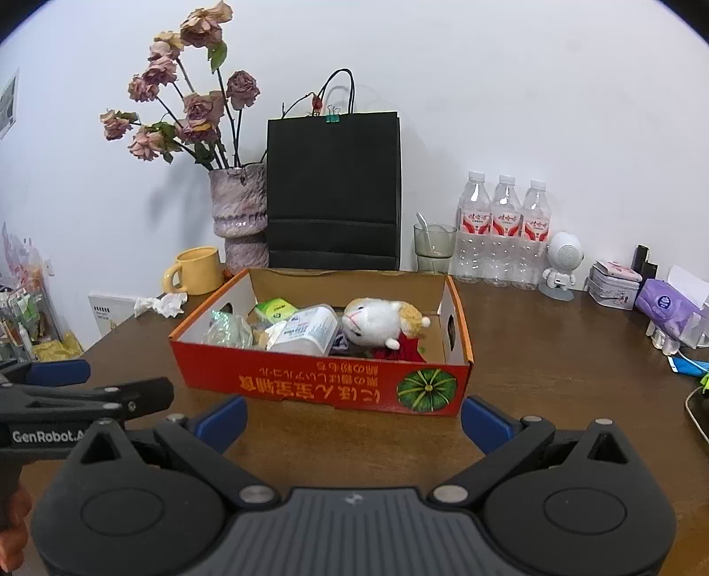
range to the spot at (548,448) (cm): 8
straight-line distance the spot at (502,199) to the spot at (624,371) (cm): 39
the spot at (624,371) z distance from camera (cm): 37
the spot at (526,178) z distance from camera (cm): 57
